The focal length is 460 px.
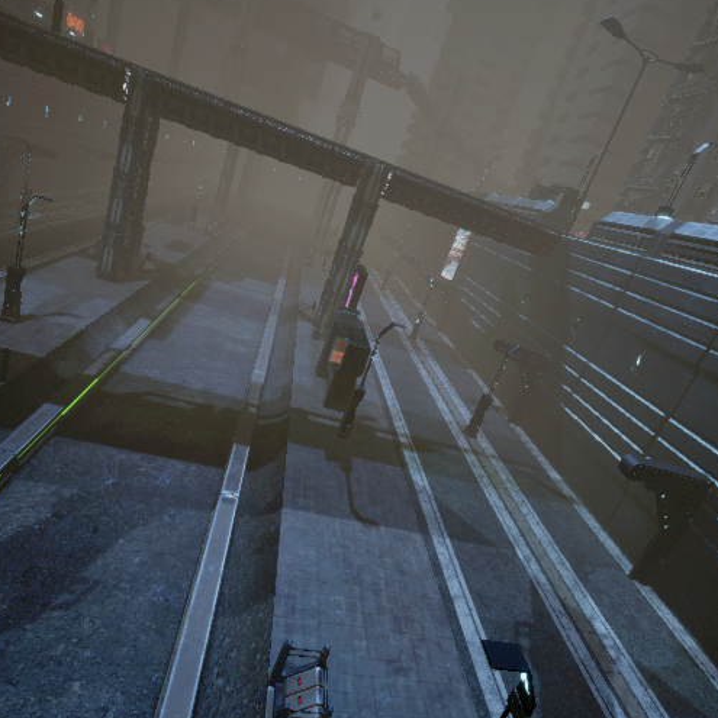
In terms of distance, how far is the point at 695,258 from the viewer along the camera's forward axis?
2004cm

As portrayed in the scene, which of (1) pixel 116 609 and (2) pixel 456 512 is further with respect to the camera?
(2) pixel 456 512

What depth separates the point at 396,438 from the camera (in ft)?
73.6

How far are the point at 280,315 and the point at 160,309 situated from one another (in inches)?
413

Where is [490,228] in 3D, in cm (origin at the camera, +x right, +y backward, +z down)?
(855, -2918, -847)

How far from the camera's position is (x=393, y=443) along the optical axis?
864 inches

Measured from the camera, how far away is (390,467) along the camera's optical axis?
19.9 meters

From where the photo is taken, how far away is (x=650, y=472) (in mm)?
15945

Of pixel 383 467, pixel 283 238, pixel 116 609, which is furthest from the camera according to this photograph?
pixel 283 238

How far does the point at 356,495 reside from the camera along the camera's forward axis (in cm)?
1739

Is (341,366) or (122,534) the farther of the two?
(341,366)

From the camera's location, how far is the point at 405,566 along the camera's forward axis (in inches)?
586

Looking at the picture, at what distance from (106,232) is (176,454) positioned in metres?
16.7

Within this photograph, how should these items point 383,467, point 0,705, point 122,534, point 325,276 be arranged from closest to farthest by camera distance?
point 0,705 → point 122,534 → point 383,467 → point 325,276

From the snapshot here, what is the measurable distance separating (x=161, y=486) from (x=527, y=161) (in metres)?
72.3

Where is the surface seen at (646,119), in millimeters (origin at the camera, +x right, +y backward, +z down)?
(35943, -55037, -29982)

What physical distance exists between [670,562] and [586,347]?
37.1 ft

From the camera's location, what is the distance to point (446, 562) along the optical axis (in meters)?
15.7

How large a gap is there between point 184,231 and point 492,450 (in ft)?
130

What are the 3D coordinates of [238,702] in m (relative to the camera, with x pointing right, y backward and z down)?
(-2.58, -10.56, 7.42)

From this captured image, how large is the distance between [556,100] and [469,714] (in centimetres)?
7565

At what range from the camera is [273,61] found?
74747mm

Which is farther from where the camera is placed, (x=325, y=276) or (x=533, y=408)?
(x=325, y=276)
